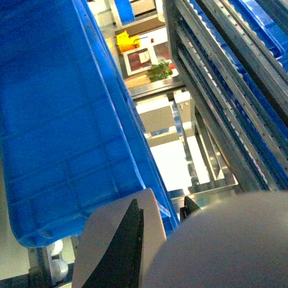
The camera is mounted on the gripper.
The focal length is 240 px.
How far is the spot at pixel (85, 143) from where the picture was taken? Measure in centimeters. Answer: 27.6 cm.
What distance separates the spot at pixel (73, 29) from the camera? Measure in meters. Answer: 0.358 m.
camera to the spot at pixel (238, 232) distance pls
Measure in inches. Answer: 2.4 in.
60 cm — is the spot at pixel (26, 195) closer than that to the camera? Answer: Yes.
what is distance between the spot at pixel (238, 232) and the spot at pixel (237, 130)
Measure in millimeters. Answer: 898 mm.
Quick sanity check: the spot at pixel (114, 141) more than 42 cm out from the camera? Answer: No.
